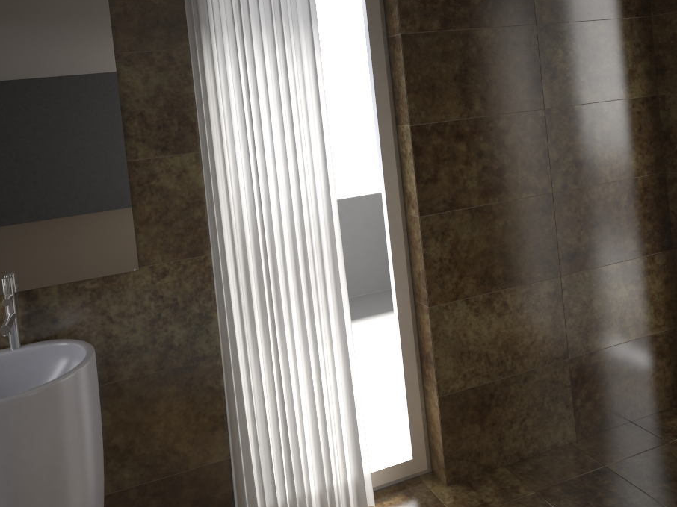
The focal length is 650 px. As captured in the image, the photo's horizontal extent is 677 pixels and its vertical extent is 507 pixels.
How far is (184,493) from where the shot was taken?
7.88 ft

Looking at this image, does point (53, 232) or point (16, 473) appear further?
point (53, 232)

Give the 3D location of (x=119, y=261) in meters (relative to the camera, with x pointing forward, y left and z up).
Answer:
(2.16, 0.72, -0.02)

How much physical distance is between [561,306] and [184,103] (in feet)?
5.85

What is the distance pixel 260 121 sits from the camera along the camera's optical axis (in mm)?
2210

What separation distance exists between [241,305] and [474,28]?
1.39m

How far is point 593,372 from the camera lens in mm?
2967

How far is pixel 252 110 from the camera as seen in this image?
7.28 feet

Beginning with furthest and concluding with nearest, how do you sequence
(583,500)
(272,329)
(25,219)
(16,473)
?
1. (583,500)
2. (272,329)
3. (25,219)
4. (16,473)

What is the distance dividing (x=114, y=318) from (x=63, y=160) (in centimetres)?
54

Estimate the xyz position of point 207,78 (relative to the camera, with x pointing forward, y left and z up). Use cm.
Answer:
(215, 45, 59)

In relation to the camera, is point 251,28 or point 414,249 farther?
point 414,249

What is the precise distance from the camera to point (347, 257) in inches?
208

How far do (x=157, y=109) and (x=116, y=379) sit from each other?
90cm

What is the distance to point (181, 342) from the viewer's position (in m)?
2.30

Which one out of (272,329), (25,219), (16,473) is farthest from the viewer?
(272,329)

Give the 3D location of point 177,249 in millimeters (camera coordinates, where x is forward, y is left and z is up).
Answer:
(2233, 546, 15)

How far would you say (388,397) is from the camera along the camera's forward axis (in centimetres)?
363

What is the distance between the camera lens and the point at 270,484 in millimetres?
2443

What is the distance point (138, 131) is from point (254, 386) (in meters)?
0.96

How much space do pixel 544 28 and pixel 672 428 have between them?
1805 mm

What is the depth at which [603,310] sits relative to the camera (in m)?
2.93

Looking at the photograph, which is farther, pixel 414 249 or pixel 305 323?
pixel 414 249
